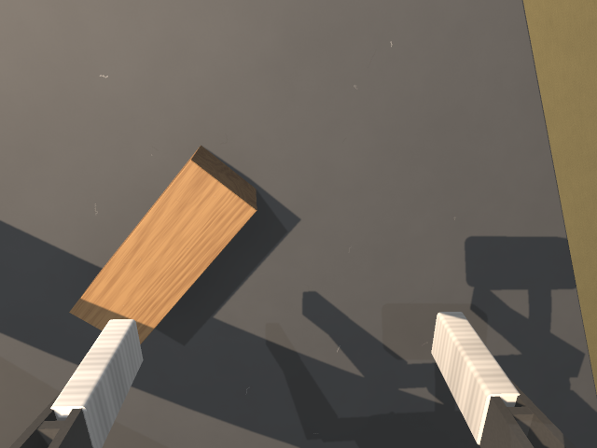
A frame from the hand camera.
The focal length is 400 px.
Question: Along the viewing direction, how far away is the block at x=170, y=245 in m? Number only.
Answer: 0.219

Question: How much distance separates the camera from the point at x=191, y=354 in m? Number only.
Answer: 0.299

Question: Kindly provide the distance between the point at x=106, y=114 and the block at x=170, y=245. Give it in m. Number only.
Answer: 0.088

Question: Checking: how far is the point at x=110, y=301 from my camera right now in m? Number only.
Answer: 0.227

Question: Figure out the depth difference between the point at x=328, y=302 and the closer point at x=106, y=114
Give it in m. Number only.
Answer: 0.063

Question: Please compute the straight-line distance between the point at x=388, y=278 and the point at x=328, y=302. Give it in m. Number only.
Answer: 0.047

Question: Please tell me the depth of the point at x=388, y=278 as seen from the camera. Give it in m. Number only.
Answer: 0.295

Question: what depth is the point at x=200, y=326 at
Give it in m. Number only.
Answer: 0.291

